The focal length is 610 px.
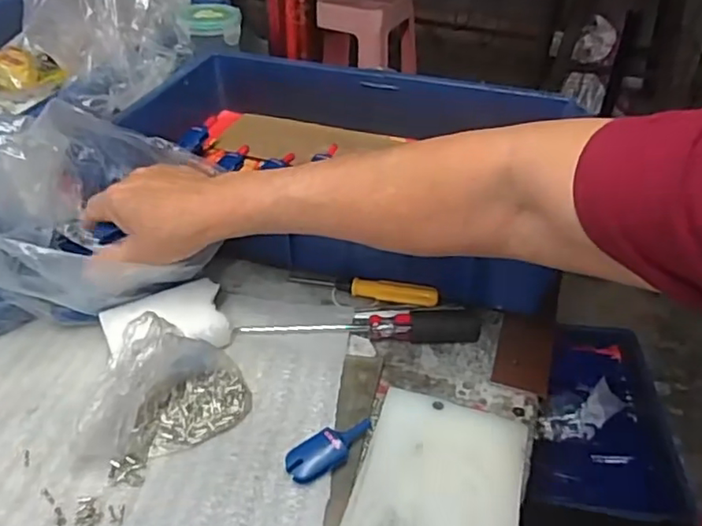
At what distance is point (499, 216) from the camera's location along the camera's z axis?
0.336 metres

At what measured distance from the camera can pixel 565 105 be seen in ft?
2.062

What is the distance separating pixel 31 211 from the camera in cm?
43.2

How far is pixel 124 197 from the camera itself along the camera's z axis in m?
0.413

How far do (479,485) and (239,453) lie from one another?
0.146m

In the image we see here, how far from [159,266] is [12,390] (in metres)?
0.130

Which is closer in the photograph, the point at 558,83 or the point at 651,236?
the point at 651,236

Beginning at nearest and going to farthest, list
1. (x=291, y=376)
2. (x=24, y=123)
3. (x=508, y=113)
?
(x=291, y=376) < (x=24, y=123) < (x=508, y=113)

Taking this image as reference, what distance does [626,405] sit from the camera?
124.2cm

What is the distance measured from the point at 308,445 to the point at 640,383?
114.3 cm

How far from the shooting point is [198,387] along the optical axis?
1.308 ft

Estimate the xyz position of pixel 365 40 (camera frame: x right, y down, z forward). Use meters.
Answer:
(0.048, -0.716, 1.952)

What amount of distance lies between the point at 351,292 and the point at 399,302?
0.136 ft

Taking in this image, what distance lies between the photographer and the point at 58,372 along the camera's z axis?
422 mm

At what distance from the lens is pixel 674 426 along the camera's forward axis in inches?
49.70

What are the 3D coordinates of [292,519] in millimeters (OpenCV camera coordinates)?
(-33, 144, 341)

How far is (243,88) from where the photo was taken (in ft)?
2.401

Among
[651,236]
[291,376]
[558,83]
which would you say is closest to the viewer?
[651,236]

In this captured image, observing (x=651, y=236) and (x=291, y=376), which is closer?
(x=651, y=236)

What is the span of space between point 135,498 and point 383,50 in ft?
6.140

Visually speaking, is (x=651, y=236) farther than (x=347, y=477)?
No

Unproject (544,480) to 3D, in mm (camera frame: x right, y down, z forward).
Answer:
(340, 382, 1064)

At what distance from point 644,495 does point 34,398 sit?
39.70 inches
